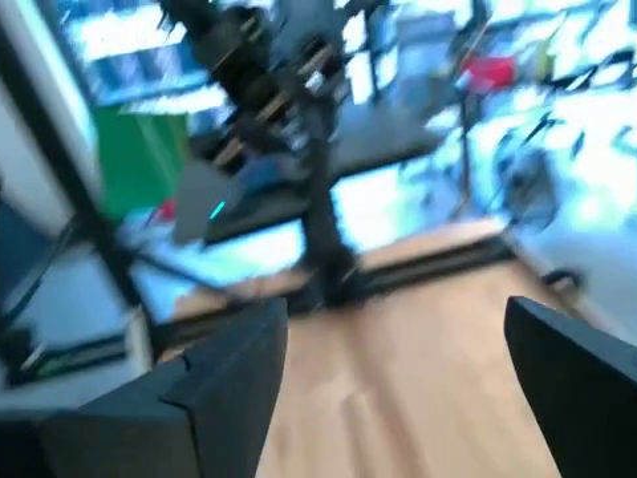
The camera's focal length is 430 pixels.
what depth is the spot at x=89, y=79 at
Report lengths in metres. Format: JSON

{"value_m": 3.52}

Guess how far the spot at x=623, y=397 is from the lens. Report lengths in metres. Format: JSON

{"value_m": 0.06}

How far from the spot at x=149, y=288 is the spot at x=450, y=364? Report lengths in metres. Format: JSON

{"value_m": 0.55}

What depth would a depth sensor at the camera report for the spot at x=155, y=221? Report lengths in metres. Format: JSON

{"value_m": 3.33}

Of the two, the spot at x=149, y=288 and the spot at x=417, y=85, which is closest to the camera? Format: JSON

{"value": "spot at x=149, y=288"}

